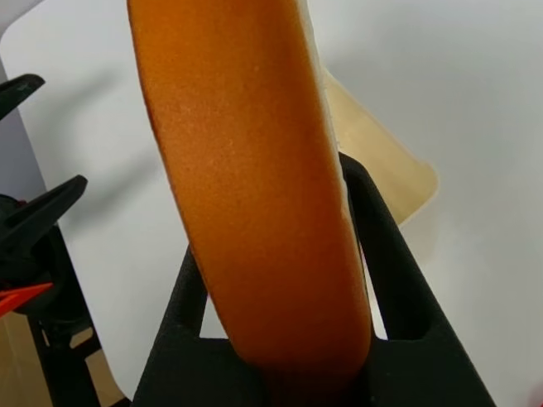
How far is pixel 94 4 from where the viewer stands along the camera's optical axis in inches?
20.60

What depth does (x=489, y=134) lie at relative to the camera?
1.223 ft

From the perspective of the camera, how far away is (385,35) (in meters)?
0.42

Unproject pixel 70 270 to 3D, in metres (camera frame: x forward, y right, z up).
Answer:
(0.463, -0.177, -0.059)

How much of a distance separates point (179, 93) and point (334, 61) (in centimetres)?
38.2

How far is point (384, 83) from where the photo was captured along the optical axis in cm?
40.6

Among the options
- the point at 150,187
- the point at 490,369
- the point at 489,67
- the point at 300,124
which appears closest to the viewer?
the point at 300,124

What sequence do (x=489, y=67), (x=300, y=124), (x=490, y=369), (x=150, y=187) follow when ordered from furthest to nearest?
1. (x=150, y=187)
2. (x=489, y=67)
3. (x=490, y=369)
4. (x=300, y=124)

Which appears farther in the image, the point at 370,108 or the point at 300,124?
the point at 370,108

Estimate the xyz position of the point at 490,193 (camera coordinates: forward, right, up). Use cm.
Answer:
(36.1, 14.3, 0.7)

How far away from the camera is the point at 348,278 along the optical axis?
2.77 inches

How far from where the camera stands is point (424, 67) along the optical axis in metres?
0.40

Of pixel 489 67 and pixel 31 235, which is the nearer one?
pixel 31 235

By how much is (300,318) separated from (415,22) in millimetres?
391

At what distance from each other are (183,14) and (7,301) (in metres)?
0.43

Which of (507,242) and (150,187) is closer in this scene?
(507,242)

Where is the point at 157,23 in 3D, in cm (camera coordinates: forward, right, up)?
(5.9, -1.3, 2.0)

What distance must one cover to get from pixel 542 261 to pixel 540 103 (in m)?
0.11

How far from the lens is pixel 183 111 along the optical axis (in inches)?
2.38

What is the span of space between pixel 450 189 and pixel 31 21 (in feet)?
1.47

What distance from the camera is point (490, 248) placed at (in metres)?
0.35

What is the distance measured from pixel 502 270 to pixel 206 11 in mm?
329

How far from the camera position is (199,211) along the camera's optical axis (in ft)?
0.21
